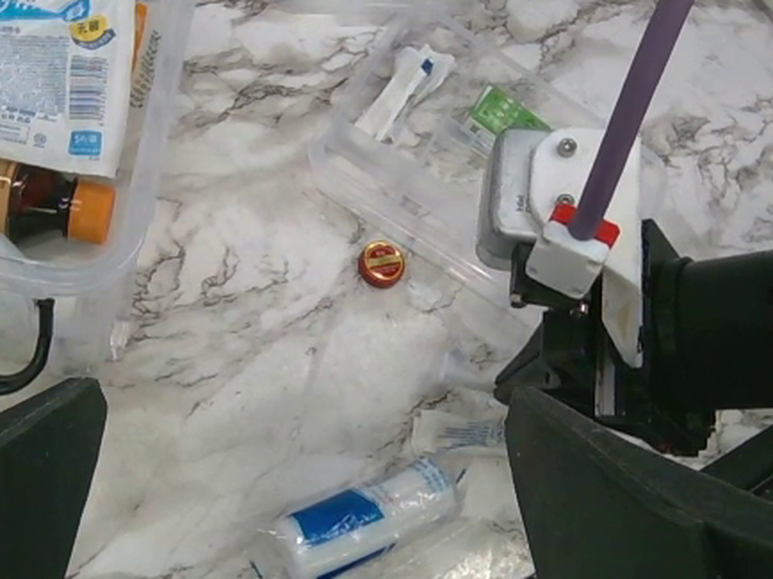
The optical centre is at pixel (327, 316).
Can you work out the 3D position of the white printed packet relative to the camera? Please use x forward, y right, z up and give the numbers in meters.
[0.305, -0.135, 0.109]
